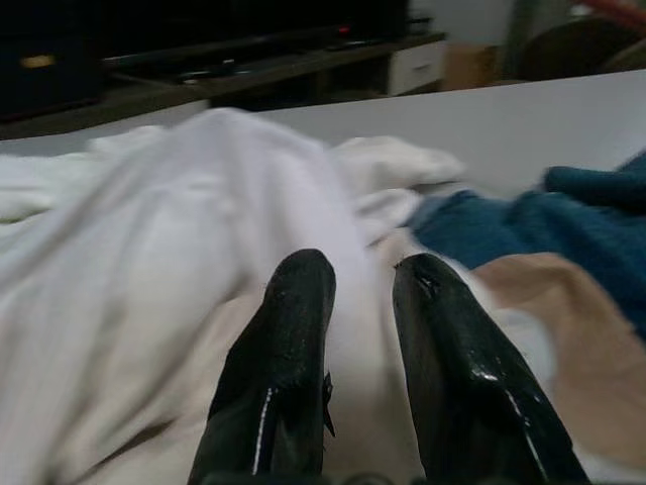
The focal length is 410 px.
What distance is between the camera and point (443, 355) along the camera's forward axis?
0.214 feet

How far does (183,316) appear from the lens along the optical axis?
13.6 centimetres

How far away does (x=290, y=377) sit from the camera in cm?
6.0

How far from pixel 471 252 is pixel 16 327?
191mm

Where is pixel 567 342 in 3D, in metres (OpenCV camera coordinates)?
(0.095, 0.038, 0.161)

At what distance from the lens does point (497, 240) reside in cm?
21.2

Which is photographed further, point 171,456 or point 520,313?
point 520,313

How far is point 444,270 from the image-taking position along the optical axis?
8.5 cm

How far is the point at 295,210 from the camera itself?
15.4cm

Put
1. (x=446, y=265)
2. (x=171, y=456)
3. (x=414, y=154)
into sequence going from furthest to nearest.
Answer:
(x=414, y=154)
(x=171, y=456)
(x=446, y=265)

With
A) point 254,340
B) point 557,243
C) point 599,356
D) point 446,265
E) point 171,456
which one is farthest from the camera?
point 557,243

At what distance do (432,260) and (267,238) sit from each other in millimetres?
73

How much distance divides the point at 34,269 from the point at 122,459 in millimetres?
79

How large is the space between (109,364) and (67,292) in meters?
0.03

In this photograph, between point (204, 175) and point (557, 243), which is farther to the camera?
point (557, 243)

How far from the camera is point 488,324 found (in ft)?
0.23

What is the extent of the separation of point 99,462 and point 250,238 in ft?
0.27

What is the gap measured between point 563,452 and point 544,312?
0.12m

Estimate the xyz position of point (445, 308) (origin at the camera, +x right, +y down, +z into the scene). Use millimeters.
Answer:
(20, 11, 71)

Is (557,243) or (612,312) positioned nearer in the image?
(612,312)

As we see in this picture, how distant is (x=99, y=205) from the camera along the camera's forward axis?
0.17 metres

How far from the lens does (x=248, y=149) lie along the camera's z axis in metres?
0.17

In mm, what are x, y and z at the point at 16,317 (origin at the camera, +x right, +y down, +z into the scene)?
(-101, 23, 131)
